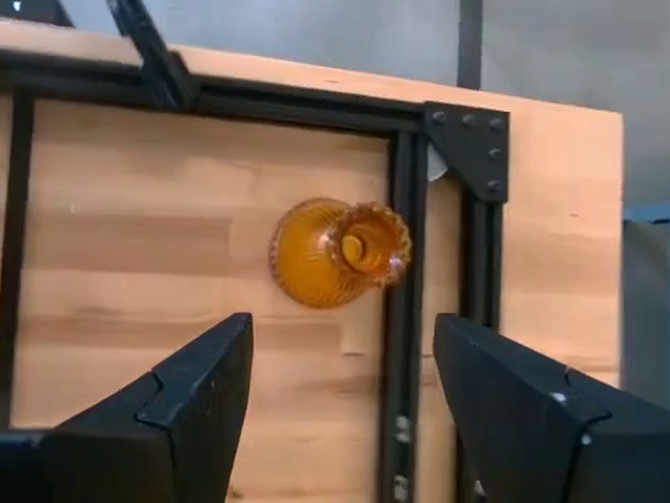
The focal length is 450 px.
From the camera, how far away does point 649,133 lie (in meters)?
1.24

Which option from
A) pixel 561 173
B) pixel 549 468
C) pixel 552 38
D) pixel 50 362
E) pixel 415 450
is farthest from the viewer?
pixel 552 38

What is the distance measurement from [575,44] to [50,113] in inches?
52.25

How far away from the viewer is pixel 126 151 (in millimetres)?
258

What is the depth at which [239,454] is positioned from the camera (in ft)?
0.89

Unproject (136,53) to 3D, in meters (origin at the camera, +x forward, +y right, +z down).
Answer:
(0.246, -0.112, -0.111)

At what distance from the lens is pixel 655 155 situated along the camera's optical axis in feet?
4.06

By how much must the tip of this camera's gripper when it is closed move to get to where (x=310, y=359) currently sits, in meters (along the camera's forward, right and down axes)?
(0.174, -0.020, 0.049)

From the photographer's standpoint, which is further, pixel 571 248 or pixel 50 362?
pixel 571 248

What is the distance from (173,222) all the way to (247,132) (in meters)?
0.07

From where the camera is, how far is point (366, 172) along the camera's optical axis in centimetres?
29.7

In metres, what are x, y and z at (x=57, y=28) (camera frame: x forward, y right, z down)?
(0.242, -0.155, -0.125)

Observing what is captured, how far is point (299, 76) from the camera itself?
0.912 ft

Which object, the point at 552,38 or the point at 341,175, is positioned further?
the point at 552,38

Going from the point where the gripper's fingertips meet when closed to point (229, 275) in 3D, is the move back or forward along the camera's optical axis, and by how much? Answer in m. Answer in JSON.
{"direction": "forward", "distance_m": 0.162}

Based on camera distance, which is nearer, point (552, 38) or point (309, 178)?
point (309, 178)

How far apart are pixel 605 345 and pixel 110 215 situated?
1.145 feet

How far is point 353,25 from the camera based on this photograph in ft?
3.54

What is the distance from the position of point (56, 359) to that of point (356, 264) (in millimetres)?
179

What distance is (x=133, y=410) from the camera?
0.06 metres

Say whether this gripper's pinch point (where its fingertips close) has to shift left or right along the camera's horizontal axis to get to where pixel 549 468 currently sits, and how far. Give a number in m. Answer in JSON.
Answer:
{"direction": "right", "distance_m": 0.027}

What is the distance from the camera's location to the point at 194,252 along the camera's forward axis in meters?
0.27

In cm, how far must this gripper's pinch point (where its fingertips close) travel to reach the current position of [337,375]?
18.8

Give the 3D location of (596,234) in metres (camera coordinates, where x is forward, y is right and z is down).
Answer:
(0.340, 0.190, -0.013)

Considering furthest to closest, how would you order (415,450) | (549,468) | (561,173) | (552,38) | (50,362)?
(552,38), (561,173), (415,450), (50,362), (549,468)

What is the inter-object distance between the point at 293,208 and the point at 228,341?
202 mm

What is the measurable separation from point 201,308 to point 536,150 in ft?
0.83
